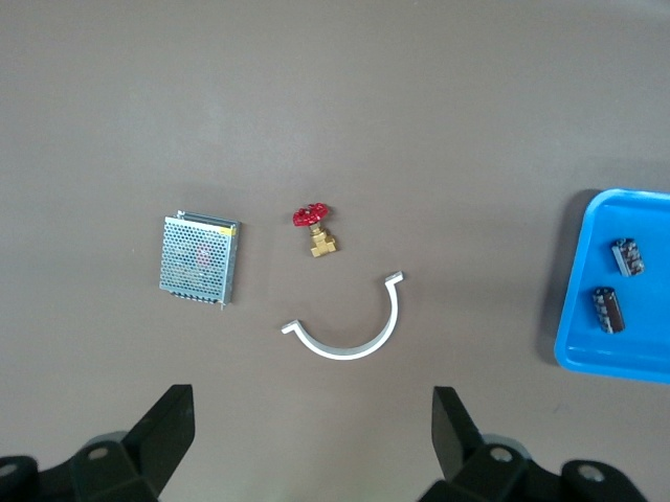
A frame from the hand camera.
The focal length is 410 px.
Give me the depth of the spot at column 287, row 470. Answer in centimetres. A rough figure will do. 69 centimetres
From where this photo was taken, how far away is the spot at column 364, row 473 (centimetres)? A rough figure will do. 68 centimetres
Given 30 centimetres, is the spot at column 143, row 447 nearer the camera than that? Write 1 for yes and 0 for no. 1
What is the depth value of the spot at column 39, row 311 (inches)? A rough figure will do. 26 inches
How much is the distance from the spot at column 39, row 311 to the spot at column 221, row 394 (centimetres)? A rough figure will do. 33 centimetres
